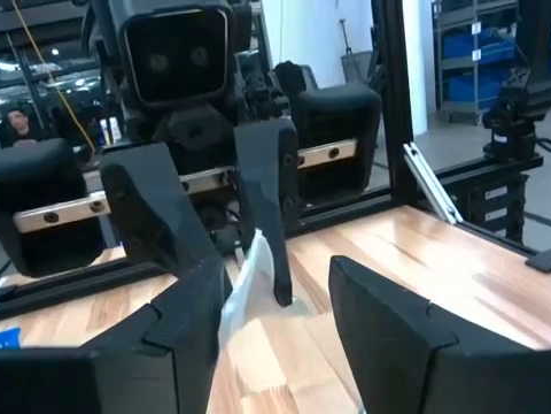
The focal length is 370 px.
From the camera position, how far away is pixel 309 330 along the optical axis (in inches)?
15.46

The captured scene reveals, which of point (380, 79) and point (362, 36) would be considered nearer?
point (380, 79)

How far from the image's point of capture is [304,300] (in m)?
0.446

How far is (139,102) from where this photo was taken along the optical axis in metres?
0.169

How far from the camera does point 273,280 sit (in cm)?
12.6

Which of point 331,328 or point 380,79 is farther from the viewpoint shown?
point 380,79

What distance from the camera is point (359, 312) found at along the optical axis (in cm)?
8.7

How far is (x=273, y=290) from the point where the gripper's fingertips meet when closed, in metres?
0.018

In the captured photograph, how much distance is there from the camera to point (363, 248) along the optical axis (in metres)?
0.543

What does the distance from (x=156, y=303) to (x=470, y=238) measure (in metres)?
0.526

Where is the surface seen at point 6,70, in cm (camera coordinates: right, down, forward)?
(-281.2, -142.4, 363.9)

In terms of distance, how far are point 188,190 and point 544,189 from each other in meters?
2.862

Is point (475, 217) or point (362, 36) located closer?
point (475, 217)

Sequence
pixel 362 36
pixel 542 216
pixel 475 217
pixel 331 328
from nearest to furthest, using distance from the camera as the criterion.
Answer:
pixel 331 328 < pixel 475 217 < pixel 542 216 < pixel 362 36

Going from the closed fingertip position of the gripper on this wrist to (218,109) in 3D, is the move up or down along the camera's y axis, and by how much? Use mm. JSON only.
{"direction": "up", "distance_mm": 69}

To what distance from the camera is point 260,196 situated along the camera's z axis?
148mm

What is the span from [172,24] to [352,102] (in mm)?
90

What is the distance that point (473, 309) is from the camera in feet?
1.252

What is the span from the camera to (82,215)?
16.2 centimetres

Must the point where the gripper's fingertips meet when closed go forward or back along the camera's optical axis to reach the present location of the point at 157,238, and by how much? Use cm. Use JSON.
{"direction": "forward", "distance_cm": 4.8}

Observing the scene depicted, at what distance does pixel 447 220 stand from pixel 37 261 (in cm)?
54.7

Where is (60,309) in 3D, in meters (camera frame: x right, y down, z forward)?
(-0.321, 0.154, 0.526)

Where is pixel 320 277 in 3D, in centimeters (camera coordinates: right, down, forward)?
(5.7, 9.2, 48.8)

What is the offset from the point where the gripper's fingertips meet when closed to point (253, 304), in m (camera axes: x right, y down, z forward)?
(-0.008, 0.010, 0.004)

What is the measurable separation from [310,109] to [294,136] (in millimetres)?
22

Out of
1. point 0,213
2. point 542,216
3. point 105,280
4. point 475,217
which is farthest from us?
point 542,216

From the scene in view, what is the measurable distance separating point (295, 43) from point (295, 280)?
396.0 cm
